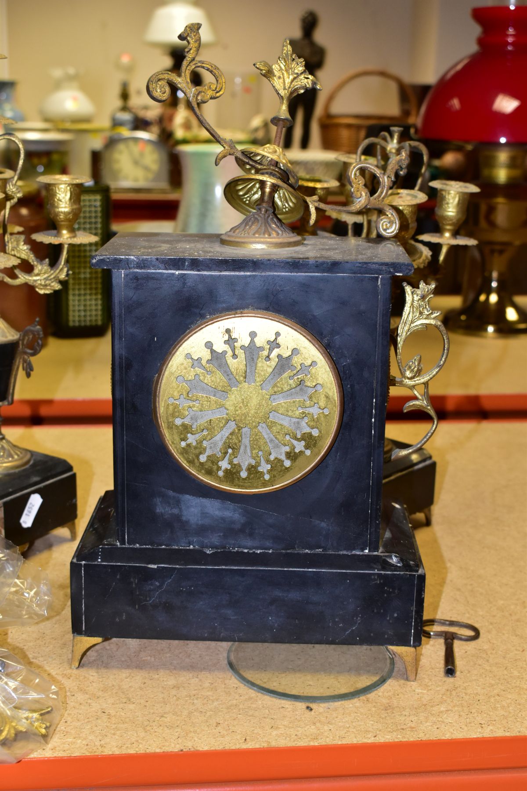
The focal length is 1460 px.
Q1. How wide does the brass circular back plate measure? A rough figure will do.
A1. About 14 cm, judging by the image.

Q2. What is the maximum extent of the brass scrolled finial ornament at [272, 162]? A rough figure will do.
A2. Looks like 21 cm.

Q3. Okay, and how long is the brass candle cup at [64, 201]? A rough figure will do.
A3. Probably 5 cm.

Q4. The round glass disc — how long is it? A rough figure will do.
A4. 12 cm, roughly.

